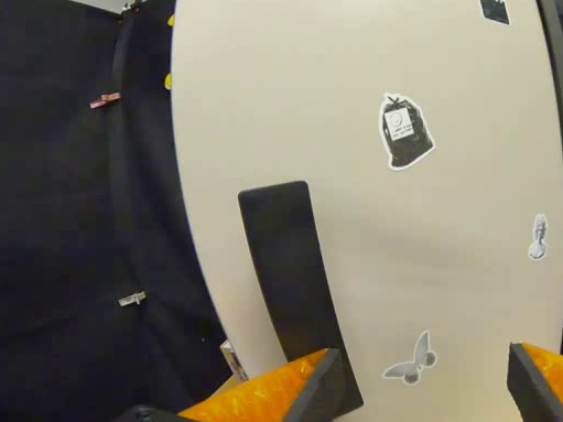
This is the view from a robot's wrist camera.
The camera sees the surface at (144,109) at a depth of 103.3 centimetres.
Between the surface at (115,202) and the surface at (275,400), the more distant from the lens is the surface at (115,202).
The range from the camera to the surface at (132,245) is 103.5 centimetres.
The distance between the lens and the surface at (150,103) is 102.3 centimetres.
